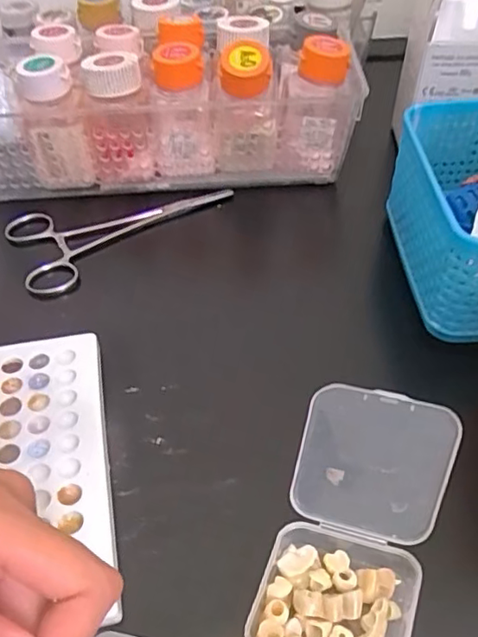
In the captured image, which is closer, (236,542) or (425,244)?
(236,542)

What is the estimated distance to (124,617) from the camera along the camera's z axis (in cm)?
20.1

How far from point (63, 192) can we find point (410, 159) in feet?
0.741

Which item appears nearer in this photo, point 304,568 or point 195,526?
point 304,568

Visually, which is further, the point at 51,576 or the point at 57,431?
the point at 57,431

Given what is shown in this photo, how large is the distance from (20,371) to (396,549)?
0.199 m

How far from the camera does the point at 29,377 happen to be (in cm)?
28.7

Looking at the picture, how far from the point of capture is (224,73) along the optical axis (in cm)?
37.5

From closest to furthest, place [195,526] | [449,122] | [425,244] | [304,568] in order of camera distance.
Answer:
[304,568] < [195,526] < [425,244] < [449,122]

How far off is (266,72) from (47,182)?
6.20 inches

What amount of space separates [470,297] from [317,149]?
0.164m

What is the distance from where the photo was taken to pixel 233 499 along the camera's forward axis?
0.248 m

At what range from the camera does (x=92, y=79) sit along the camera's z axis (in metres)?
0.388

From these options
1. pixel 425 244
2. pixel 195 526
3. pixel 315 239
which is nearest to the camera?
pixel 195 526

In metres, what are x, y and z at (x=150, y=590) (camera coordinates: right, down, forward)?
(-0.035, 0.109, 0.212)

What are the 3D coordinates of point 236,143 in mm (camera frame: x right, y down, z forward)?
(-2, -105, 397)

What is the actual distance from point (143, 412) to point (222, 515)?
0.069 m

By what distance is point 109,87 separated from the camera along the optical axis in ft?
1.281

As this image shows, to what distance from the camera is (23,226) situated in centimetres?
39.2

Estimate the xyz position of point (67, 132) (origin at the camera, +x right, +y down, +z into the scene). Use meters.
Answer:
(-0.107, -0.109, 0.387)

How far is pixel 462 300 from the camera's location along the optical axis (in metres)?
0.289

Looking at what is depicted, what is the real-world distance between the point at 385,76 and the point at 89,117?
12.19 inches

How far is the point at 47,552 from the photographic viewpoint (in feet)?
0.489
